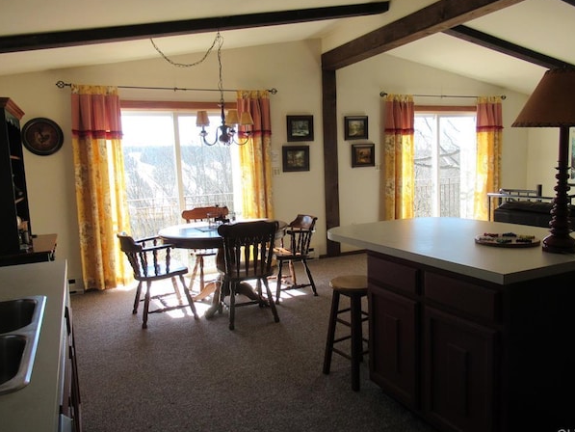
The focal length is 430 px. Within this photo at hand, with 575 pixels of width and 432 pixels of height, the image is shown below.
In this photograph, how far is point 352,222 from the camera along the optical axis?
235 inches

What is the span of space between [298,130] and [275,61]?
888 millimetres

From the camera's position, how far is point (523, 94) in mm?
6903

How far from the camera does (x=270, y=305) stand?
3635 millimetres

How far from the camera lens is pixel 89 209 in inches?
180

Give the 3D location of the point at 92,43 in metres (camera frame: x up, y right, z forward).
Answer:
(1.40, -1.58, 3.51)

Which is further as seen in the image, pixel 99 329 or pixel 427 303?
pixel 99 329

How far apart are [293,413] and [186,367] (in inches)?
35.3

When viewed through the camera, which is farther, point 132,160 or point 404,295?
point 132,160

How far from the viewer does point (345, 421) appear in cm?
217

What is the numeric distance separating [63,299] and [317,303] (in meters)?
2.65

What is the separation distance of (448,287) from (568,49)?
4.83 m

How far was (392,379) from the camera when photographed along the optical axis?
7.28ft

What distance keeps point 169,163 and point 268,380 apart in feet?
10.4

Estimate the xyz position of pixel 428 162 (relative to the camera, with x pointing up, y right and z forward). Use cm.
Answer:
(81, 212, 649)

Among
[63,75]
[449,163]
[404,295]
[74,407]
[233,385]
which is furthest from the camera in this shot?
[449,163]

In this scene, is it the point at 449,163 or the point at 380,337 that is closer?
the point at 380,337

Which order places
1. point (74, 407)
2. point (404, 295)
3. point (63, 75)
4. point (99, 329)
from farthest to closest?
point (63, 75), point (99, 329), point (404, 295), point (74, 407)

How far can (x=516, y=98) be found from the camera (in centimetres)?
689

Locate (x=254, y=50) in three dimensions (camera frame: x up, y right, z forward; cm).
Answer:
(200, -40, 521)

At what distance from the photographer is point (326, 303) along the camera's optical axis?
4.00m

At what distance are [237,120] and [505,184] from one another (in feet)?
17.2

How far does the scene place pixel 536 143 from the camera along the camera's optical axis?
7003mm
